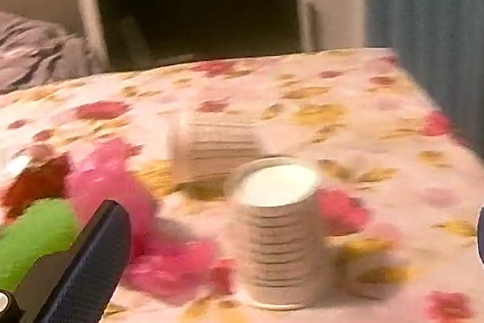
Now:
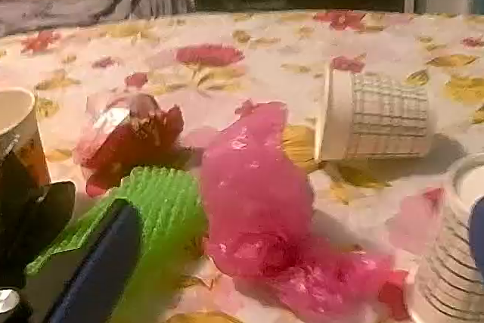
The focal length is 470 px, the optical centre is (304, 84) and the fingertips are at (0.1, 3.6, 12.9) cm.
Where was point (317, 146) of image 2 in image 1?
[173, 173]
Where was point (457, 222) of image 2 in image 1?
[247, 213]
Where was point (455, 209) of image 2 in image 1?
[243, 203]
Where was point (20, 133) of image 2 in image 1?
out of view
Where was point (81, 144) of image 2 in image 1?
out of view
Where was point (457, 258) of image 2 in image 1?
[257, 240]
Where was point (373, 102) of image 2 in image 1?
[205, 132]
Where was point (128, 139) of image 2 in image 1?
[31, 180]
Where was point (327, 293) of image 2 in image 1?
[166, 274]
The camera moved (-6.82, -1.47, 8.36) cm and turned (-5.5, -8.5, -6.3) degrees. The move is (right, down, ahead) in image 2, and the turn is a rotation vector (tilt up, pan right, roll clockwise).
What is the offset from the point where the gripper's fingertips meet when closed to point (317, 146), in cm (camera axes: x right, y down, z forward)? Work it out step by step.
Same point in image 1: (173, 173)
Lens distortion: too large to triangulate
Estimated depth ≈ 33.2 cm
Right of the camera = (x - centre x) · depth / focal length = (317 - 304) · 33.2 / 470 = 0.9 cm
Down from the camera = (y - centre y) · depth / focal length = (146 - 84) · 33.2 / 470 = 4.4 cm
From the fingertips = (right, down, depth) - fingertips = (0.9, 4.4, 33.2) - (0.1, 3.6, 12.9) = (0.8, 0.8, 20.3) cm
Between the fingers? no
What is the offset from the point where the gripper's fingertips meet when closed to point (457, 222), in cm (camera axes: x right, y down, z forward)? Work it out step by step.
Same point in image 1: (247, 213)
Lens distortion: too large to triangulate
Estimated depth ≈ 17.7 cm
Right of the camera ≈ 6.2 cm
Down from the camera ≈ 5.6 cm
From the fingertips = (right, down, depth) - fingertips = (6.2, 5.6, 17.7) - (0.1, 3.6, 12.9) = (6.1, 2.0, 4.8) cm
Between the fingers? no
